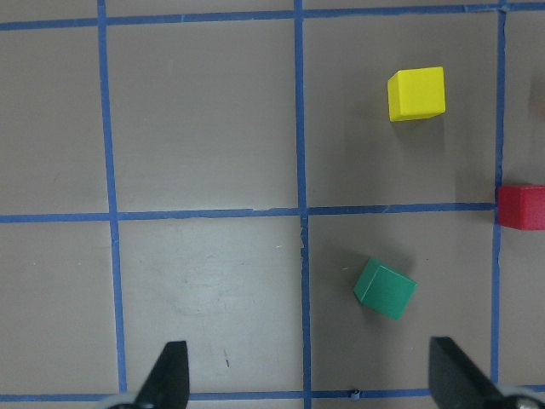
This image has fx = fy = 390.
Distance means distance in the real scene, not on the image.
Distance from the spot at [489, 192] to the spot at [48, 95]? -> 56.0 cm
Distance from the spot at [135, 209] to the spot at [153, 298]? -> 11.7 cm
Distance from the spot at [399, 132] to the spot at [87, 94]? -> 38.9 cm
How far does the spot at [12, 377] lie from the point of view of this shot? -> 51.9 cm
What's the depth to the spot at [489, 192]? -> 48.9 cm
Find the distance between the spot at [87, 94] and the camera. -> 48.9 cm
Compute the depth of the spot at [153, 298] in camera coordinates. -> 50.7 cm
